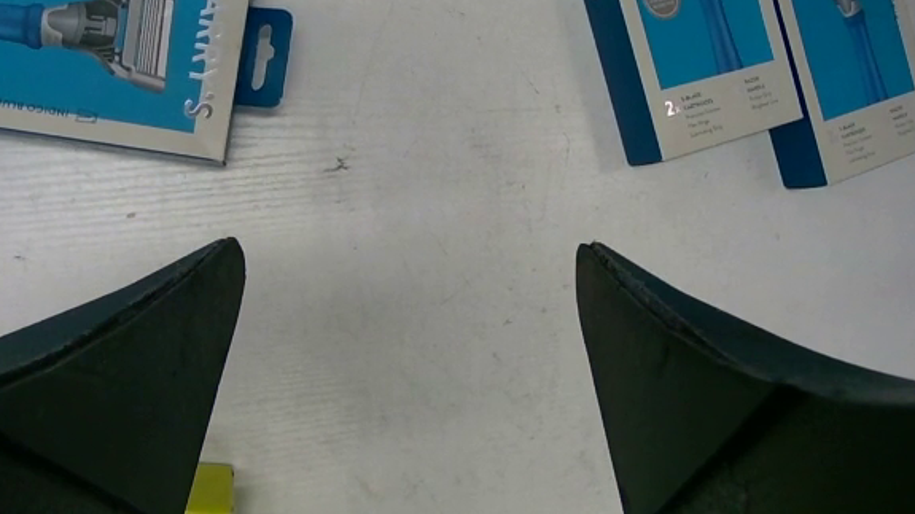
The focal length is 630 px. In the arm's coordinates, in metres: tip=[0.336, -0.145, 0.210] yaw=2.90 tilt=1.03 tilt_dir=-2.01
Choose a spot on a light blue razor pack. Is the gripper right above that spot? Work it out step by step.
Light blue razor pack: pixel (858, 73)
Where the gripper would land: (315, 249)
Error right in the picture ≈ 0.350 m
Error up in the picture ≈ 0.120 m
Picture right, in the arm's axes = (cos(yaw), sin(yaw)) = (cos(2.90), sin(2.90)) = (-0.971, 0.239)
Picture up, in the arm's axes = (-sin(yaw), cos(yaw)) = (-0.239, -0.971)
Move = error right * picture right + error up * picture up = 0.350 * (-0.971, 0.239) + 0.120 * (-0.239, -0.971) = (-0.369, -0.033) m
New position = tip + move = (0.336, -0.145) + (-0.369, -0.033) = (-0.033, -0.178) m
Length of the move = sqrt((-0.369)^2 + (-0.033)^2) = 0.370 m
Lined up (within 0.02 m)? 0.370 >= 0.02, so no
